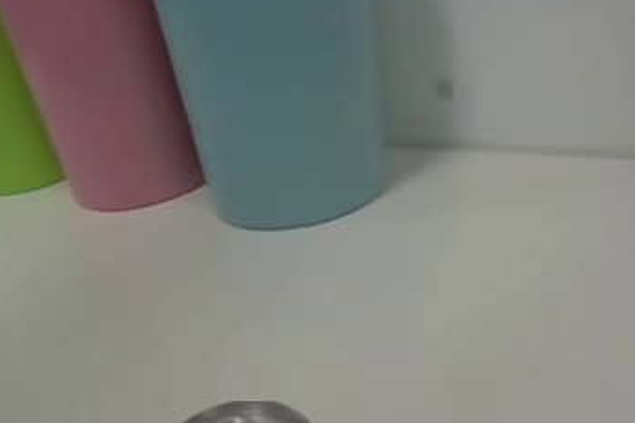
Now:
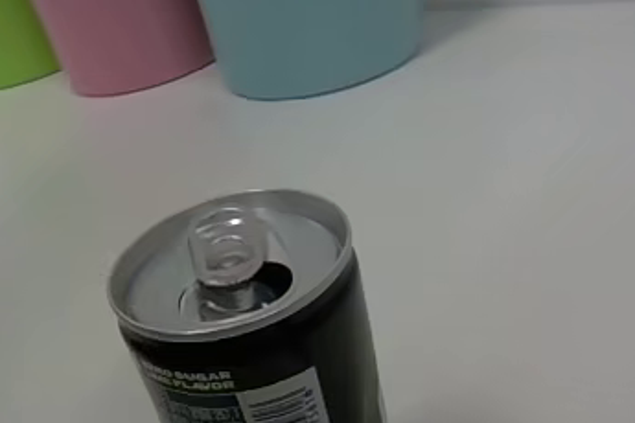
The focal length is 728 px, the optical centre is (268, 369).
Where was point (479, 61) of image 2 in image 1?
[434, 204]
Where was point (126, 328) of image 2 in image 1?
out of view
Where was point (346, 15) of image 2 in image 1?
[321, 164]
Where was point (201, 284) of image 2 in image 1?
out of view
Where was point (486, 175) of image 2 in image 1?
[434, 319]
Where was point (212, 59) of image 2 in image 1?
[203, 182]
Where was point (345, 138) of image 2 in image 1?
[318, 273]
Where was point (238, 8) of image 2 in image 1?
[229, 153]
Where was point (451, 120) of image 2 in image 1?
[408, 262]
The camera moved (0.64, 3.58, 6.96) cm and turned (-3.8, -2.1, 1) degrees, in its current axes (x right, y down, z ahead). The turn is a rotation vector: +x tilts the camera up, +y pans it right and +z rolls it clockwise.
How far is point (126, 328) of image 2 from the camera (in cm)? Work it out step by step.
Same point in image 1: out of view, so can't triangulate
Estimated depth ≈ 14.3 cm
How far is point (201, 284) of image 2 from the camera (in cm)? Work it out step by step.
Same point in image 1: out of view, so can't triangulate
Estimated depth ≈ 15.0 cm
